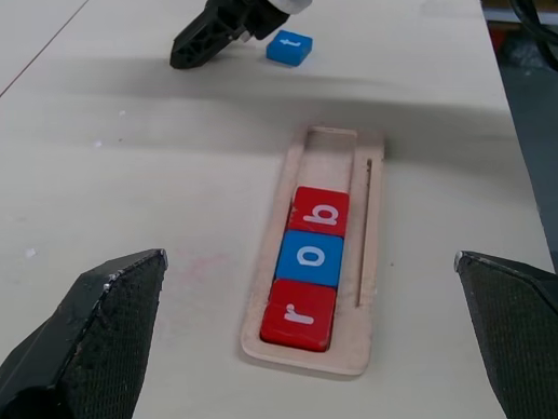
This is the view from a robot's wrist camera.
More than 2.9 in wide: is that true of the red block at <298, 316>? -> no
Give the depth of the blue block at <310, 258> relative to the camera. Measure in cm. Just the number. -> 21.6
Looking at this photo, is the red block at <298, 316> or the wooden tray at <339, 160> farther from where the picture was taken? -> wooden tray
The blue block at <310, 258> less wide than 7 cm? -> yes
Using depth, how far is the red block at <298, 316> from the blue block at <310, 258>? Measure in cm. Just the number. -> 3.3
